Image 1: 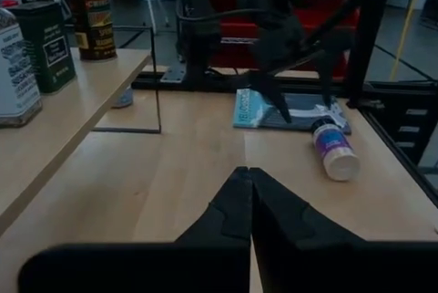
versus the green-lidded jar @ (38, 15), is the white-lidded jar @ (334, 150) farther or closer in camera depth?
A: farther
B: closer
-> A
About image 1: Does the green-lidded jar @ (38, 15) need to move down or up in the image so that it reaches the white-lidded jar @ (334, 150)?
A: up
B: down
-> B
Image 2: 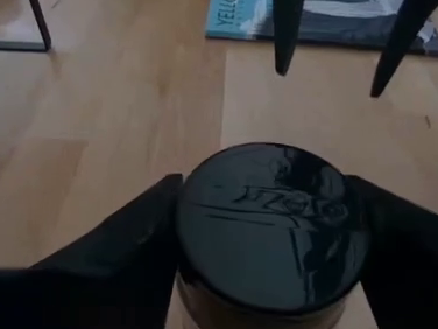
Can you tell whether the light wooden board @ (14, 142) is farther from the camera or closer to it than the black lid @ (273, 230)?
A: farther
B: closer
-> A
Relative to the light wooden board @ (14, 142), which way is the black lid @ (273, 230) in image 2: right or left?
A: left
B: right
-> B
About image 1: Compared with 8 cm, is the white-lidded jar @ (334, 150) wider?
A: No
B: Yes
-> A
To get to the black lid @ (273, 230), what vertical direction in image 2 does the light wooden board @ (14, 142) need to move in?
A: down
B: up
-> A
